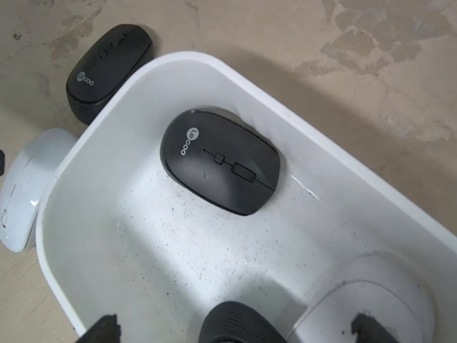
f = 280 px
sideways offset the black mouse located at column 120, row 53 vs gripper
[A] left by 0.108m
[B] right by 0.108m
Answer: A
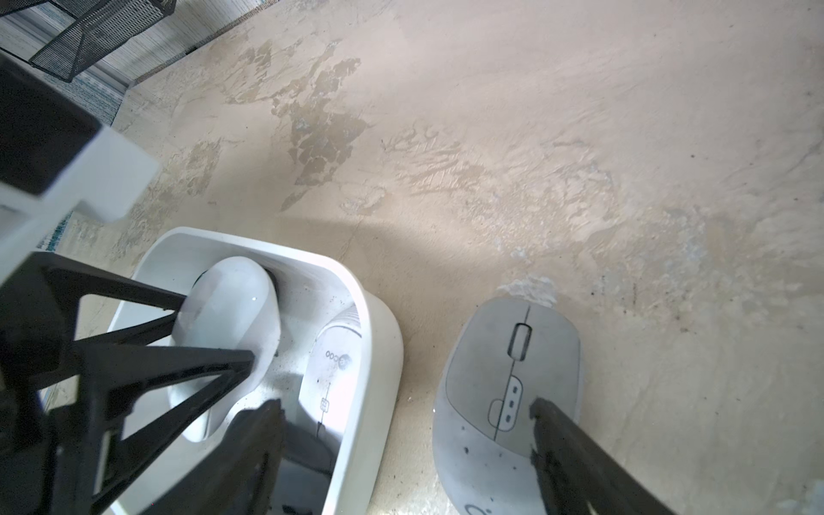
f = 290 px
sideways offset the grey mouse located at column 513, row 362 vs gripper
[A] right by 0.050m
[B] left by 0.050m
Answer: A
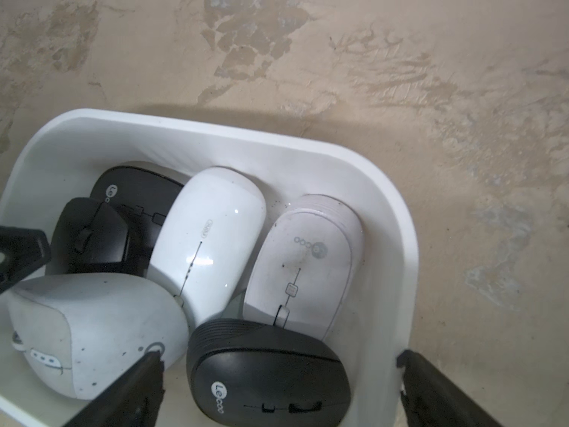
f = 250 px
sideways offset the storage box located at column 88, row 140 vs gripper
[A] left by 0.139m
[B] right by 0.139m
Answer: A
